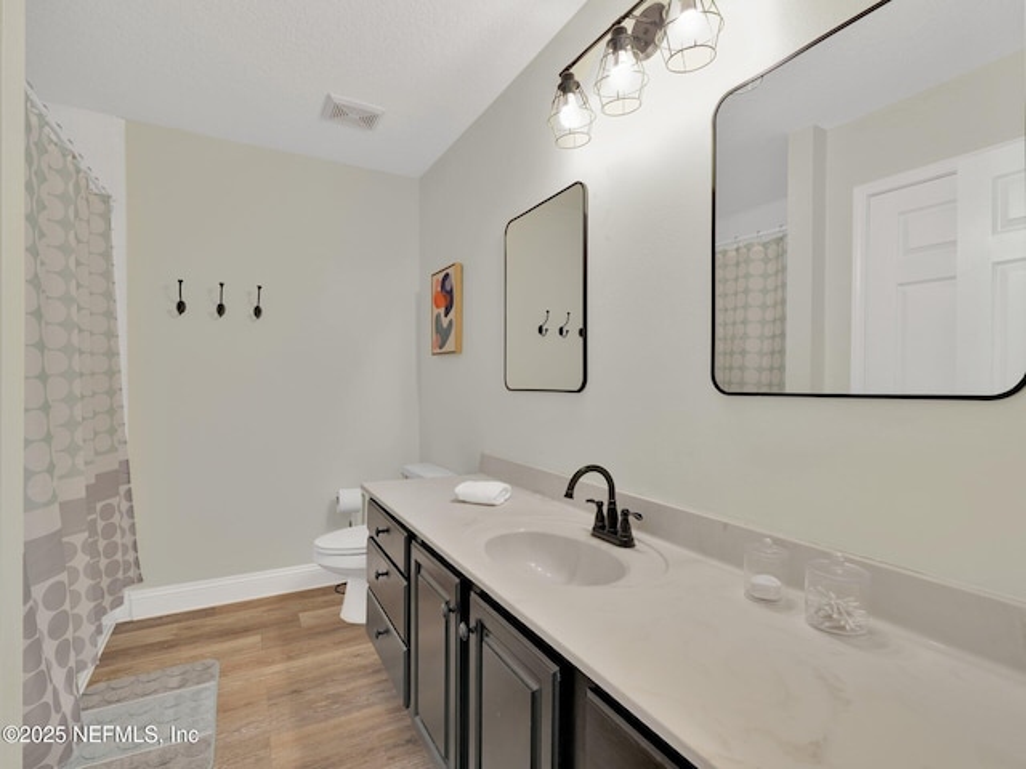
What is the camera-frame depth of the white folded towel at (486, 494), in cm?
166.8
